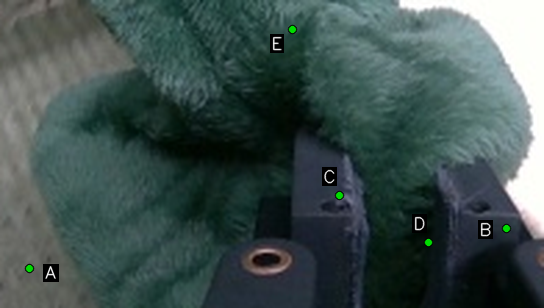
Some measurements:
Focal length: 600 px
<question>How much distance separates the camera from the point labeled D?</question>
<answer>around 8.7 centimeters</answer>
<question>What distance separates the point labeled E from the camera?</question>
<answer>around 10.8 centimeters</answer>
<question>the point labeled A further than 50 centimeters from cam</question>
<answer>no</answer>
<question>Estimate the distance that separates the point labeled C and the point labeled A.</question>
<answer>around 22.6 centimeters</answer>
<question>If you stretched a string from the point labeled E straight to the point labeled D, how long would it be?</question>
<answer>around 4.5 centimeters</answer>
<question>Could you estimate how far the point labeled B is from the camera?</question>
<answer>around 7.6 centimeters</answer>
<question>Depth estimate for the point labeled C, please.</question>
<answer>around 8.3 centimeters</answer>
